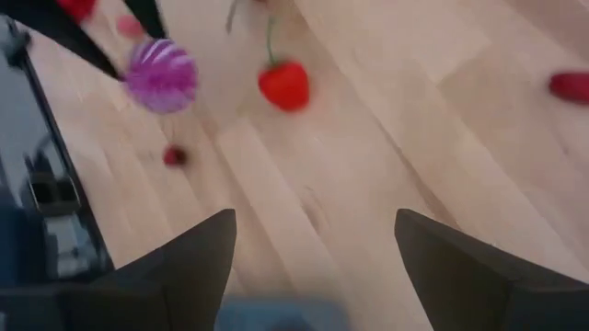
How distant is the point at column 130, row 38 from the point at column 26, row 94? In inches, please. 8.5 inches.
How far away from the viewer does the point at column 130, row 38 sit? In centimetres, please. 34.4 centimetres.
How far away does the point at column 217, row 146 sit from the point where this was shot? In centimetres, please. 29.1 centimetres.
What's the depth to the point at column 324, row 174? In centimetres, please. 24.8 centimetres.
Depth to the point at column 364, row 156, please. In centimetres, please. 23.5 centimetres.
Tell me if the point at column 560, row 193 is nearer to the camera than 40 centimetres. Yes.
